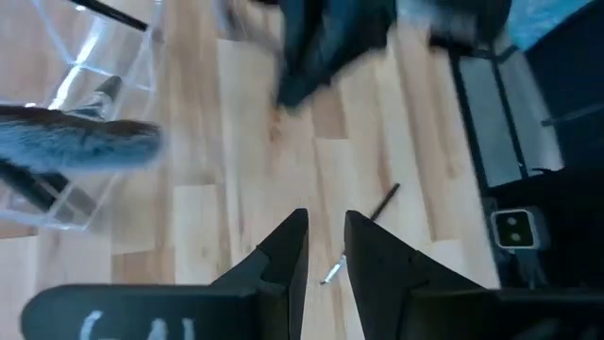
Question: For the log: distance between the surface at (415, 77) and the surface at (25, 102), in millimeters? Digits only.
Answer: 395

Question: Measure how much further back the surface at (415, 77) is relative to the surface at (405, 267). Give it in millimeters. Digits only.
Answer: 326

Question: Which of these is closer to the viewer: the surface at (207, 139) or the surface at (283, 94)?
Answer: surface at (283, 94)

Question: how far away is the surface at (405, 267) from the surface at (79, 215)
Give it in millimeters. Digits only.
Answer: 241

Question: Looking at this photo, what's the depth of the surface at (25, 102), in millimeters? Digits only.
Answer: 225

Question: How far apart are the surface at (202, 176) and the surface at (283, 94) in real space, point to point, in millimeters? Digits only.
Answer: 110

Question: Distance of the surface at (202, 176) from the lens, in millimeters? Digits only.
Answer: 262

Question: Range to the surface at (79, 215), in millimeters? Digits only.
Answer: 220

